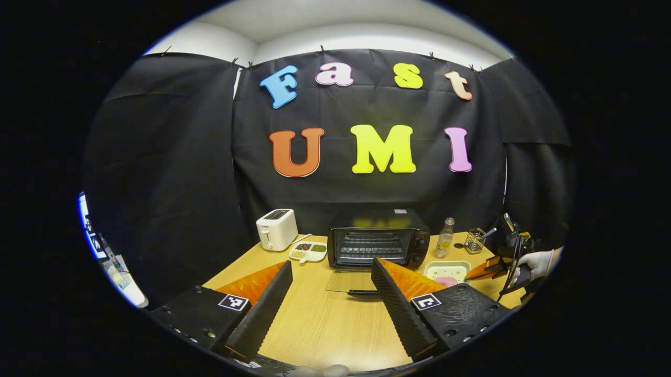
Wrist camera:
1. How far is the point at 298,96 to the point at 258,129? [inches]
11.7 in
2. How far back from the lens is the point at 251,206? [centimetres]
88.5 cm
